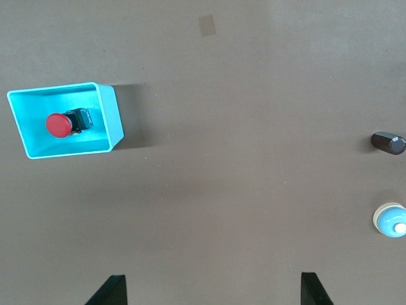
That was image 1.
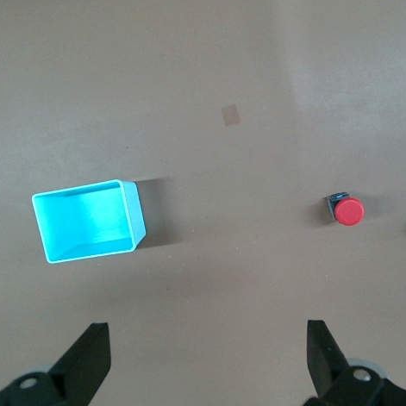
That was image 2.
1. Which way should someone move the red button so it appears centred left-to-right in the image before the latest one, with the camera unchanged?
Right
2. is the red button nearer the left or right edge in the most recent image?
Right
